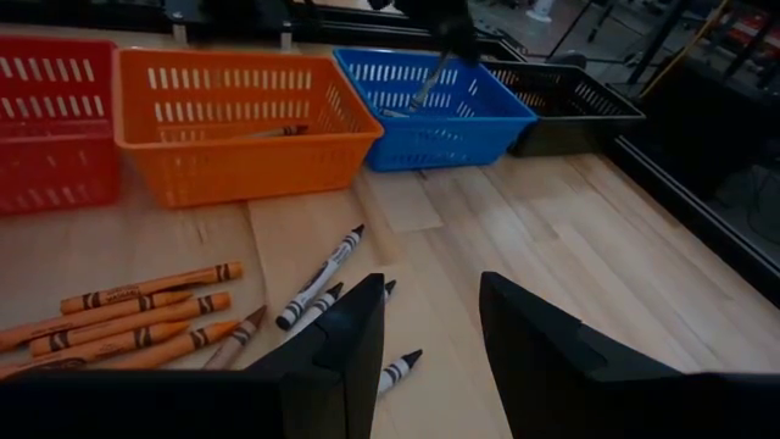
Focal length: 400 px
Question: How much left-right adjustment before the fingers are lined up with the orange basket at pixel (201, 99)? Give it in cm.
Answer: 15.6 to the left

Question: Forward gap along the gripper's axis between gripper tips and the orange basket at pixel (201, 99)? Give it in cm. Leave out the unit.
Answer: 21.4

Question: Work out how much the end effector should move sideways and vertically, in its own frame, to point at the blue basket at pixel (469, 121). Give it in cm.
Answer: 4.8 to the right, then 2.0 up

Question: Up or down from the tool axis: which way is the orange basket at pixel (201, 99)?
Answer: up

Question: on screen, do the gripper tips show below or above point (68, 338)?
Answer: above

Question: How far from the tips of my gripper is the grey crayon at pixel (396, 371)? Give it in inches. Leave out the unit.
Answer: 4.4

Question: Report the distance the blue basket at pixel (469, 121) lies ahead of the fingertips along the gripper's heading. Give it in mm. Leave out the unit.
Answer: 217

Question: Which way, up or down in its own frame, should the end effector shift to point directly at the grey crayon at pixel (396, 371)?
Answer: down

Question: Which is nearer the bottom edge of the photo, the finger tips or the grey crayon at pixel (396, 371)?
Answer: the grey crayon at pixel (396, 371)

